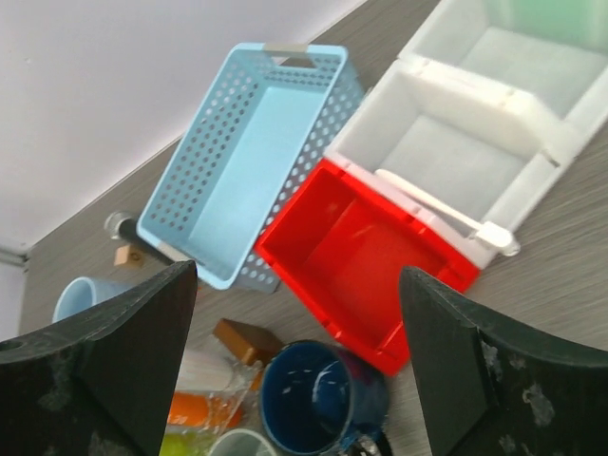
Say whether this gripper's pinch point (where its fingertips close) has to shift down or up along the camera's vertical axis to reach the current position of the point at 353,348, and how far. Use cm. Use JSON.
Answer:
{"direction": "down", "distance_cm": 8.3}

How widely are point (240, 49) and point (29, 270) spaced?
670 mm

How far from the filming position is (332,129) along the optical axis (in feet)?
1.53

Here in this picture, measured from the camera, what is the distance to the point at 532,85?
1.322 feet

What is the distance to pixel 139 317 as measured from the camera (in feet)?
0.33

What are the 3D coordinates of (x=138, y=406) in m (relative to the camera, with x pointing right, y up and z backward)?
(-0.041, -0.044, -0.100)

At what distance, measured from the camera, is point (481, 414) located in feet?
0.27

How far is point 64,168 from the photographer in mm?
755

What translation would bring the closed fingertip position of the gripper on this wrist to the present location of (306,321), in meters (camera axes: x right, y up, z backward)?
(0.006, -0.086, -0.304)

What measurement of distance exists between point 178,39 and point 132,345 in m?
0.60

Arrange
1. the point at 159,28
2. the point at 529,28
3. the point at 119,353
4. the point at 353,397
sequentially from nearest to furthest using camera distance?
the point at 119,353 → the point at 353,397 → the point at 529,28 → the point at 159,28

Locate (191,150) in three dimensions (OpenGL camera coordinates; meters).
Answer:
(-0.157, 0.108, -0.570)

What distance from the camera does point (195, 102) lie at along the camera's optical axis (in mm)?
694

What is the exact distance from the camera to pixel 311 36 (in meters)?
0.63

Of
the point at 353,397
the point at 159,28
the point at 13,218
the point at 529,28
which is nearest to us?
the point at 353,397

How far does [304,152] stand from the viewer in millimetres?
441

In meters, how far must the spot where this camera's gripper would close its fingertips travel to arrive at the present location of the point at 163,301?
0.05

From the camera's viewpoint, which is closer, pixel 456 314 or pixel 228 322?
pixel 456 314

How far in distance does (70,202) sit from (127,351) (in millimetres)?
860

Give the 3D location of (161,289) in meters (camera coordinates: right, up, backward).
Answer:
(-0.041, -0.018, -0.118)

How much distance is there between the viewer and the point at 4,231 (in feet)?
2.84

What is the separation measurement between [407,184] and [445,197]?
1.59 inches

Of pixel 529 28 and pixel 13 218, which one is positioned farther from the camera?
pixel 13 218

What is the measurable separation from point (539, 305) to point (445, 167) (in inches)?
6.32

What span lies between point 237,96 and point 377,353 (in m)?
0.42

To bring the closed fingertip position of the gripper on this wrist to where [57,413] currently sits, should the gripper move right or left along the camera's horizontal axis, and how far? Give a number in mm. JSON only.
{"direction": "left", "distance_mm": 38}

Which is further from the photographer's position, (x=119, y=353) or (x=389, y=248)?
(x=389, y=248)
